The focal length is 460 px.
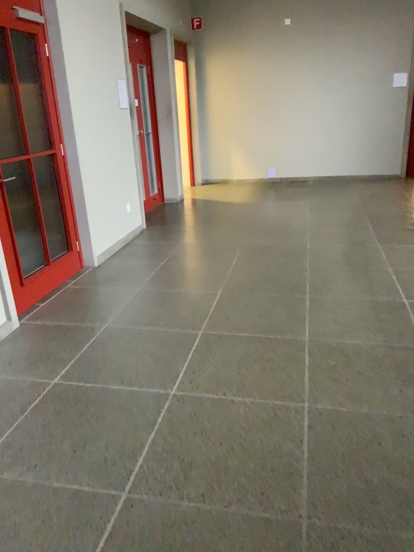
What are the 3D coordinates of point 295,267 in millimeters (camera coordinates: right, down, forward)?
(801, -23, 4094)

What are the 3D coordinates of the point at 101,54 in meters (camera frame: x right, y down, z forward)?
(-1.02, -2.11, 4.45)

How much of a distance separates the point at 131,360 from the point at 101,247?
2.08m

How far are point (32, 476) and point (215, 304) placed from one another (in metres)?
1.83

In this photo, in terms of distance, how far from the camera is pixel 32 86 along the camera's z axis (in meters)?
3.54

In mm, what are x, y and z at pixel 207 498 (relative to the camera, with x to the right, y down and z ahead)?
(4, 875, 1751)

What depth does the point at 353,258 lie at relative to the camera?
4.25 metres

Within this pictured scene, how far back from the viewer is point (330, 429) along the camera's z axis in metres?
2.09

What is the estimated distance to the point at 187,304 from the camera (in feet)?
11.3

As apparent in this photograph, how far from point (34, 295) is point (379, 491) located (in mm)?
2779

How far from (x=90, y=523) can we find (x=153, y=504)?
0.76 ft

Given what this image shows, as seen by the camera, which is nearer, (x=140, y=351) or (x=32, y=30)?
(x=140, y=351)

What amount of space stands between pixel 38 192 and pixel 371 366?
2.87m

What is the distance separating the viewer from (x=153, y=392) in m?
2.41

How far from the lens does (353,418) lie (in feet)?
7.05

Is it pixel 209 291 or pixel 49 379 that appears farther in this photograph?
pixel 209 291

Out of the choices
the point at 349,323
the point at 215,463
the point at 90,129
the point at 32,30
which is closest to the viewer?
the point at 215,463

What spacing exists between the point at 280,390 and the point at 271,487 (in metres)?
0.65

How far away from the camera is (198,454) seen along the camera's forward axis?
1966 millimetres

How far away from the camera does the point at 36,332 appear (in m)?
3.12

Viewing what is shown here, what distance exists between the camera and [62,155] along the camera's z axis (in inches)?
155

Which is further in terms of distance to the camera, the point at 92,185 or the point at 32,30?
the point at 92,185

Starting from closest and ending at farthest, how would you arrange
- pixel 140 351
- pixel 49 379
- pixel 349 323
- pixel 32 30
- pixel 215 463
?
pixel 215 463 < pixel 49 379 < pixel 140 351 < pixel 349 323 < pixel 32 30
